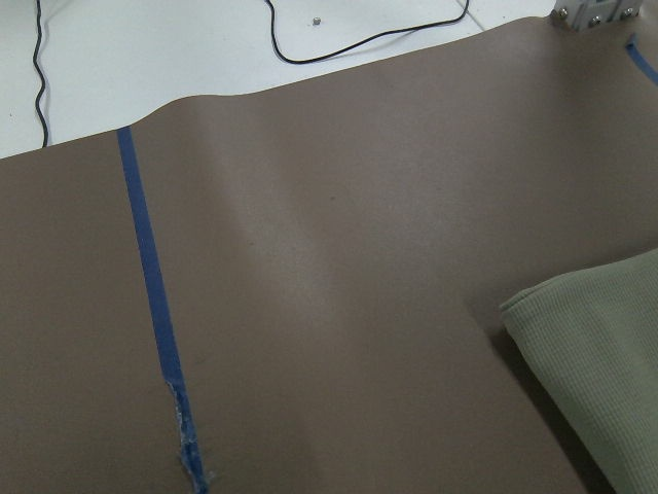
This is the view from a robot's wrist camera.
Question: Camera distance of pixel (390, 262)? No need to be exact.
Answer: 289 mm

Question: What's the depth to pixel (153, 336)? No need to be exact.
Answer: 267 mm

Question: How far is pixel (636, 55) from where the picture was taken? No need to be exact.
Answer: 387 mm

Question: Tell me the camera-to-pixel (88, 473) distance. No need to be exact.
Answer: 230 mm

